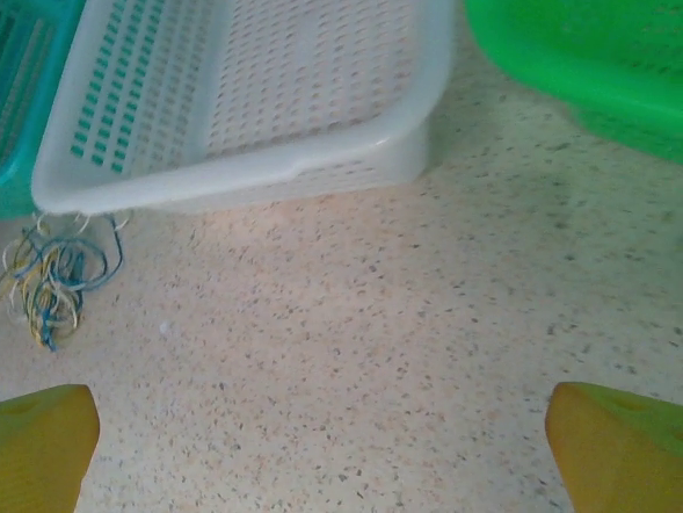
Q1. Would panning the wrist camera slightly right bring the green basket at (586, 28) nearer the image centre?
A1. yes

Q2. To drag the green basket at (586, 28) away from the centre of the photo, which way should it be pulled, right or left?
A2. right

